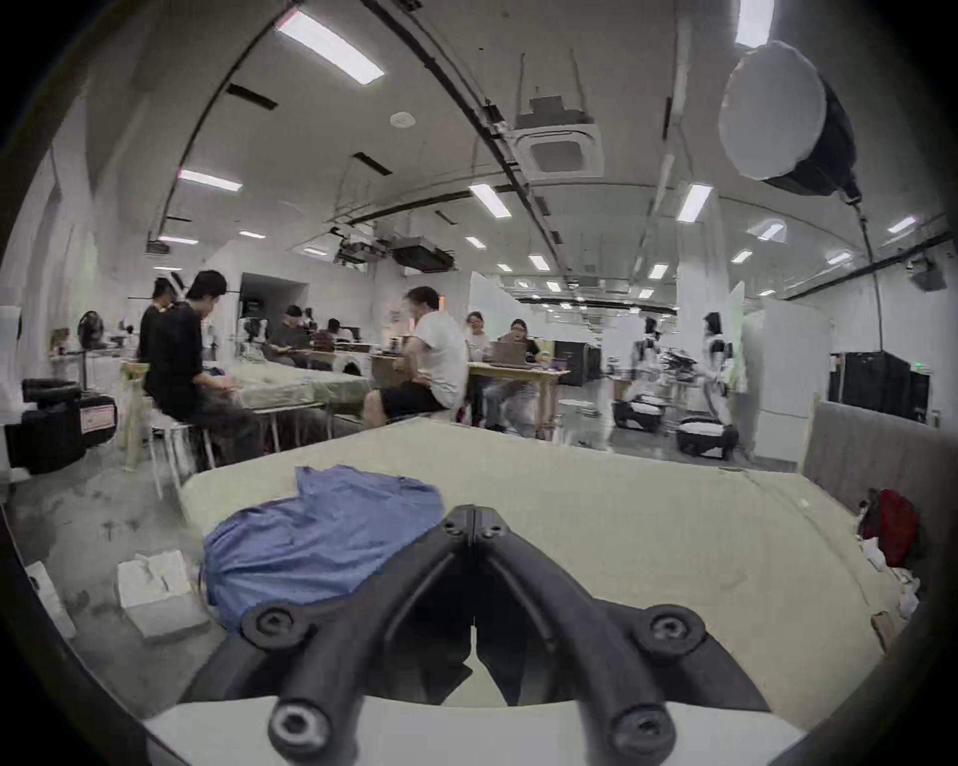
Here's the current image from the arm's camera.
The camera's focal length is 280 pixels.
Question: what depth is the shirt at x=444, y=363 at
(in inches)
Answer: Somewhere near 69.7in.

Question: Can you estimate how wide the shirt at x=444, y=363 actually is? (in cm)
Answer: About 32.3cm.

